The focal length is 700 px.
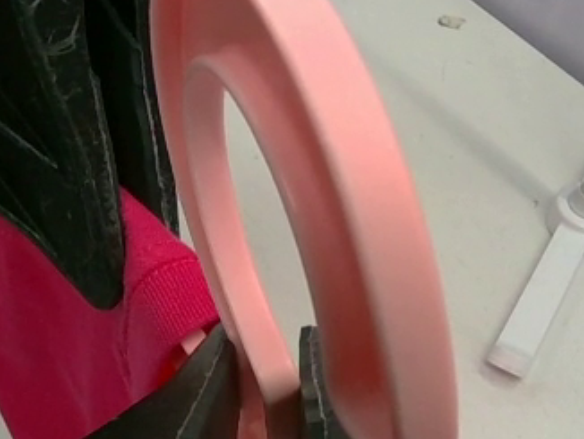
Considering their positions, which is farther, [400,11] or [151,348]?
[400,11]

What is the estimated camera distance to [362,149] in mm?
72

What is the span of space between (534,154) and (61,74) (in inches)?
23.30

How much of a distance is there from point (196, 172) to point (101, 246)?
0.052 m

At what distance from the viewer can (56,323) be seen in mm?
212

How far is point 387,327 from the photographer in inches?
2.83

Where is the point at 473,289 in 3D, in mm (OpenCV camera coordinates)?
(150, 58, 576)

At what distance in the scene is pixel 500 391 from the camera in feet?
1.705

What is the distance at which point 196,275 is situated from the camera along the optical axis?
0.172 meters

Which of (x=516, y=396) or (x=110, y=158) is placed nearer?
(x=110, y=158)

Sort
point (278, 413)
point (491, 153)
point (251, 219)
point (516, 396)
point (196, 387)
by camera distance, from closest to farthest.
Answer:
point (196, 387) → point (278, 413) → point (516, 396) → point (251, 219) → point (491, 153)

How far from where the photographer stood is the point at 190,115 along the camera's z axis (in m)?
0.125

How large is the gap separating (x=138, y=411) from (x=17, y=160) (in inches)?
4.24

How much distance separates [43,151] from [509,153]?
57.3 cm

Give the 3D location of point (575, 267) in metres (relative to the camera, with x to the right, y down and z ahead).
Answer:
(0.233, 0.040, 0.569)

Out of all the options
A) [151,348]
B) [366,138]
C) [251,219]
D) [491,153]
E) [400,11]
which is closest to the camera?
[366,138]

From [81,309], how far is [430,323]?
0.146 meters

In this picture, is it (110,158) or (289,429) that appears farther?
(110,158)

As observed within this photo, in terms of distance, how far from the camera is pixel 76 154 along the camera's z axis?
0.166 metres

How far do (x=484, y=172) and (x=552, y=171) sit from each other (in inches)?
2.65

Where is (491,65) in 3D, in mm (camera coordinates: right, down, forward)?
(214, -164, 758)

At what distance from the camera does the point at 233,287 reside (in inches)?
5.23

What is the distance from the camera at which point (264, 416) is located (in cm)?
12.7
